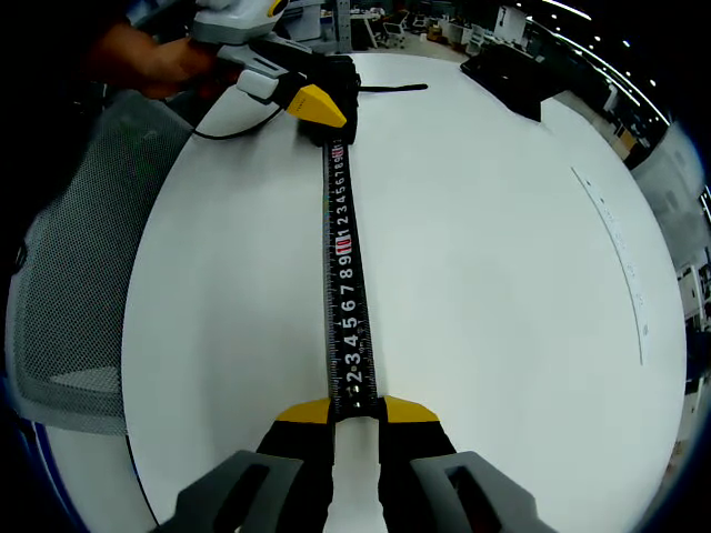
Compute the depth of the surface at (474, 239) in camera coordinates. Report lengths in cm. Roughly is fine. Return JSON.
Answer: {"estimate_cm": 16}
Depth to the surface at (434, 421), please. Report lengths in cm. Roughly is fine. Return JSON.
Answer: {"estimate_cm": 8}
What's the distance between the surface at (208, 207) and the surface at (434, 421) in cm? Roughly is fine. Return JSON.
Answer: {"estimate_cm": 23}
